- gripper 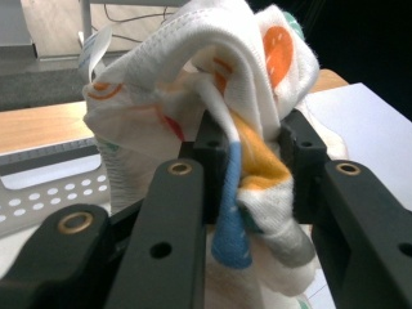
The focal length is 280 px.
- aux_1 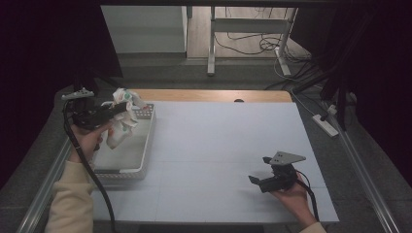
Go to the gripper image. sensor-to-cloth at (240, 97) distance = 9.3 centimeters.
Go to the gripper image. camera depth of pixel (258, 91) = 9.3 centimeters.
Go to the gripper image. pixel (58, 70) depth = 147.4 centimeters.
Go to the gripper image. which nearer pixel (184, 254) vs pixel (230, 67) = Pixel (184, 254).
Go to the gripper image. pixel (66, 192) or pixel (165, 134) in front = Pixel (165, 134).
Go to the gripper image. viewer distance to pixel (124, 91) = 10.6 centimeters.
